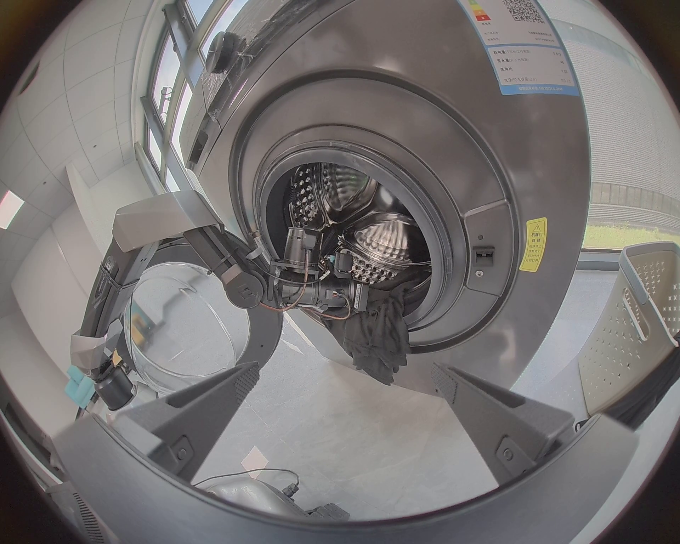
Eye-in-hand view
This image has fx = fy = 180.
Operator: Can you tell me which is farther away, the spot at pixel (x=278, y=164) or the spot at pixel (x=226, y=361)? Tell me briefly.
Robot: The more distant is the spot at pixel (x=226, y=361).
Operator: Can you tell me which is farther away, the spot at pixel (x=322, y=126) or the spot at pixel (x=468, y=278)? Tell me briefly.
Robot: The more distant is the spot at pixel (x=468, y=278).
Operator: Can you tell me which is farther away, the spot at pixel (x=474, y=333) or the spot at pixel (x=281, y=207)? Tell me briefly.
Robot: The more distant is the spot at pixel (x=281, y=207).
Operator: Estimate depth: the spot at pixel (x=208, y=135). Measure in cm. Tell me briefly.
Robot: I'd estimate 22.0cm.
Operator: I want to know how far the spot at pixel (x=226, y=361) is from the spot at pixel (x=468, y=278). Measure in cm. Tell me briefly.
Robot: roughly 52.0cm
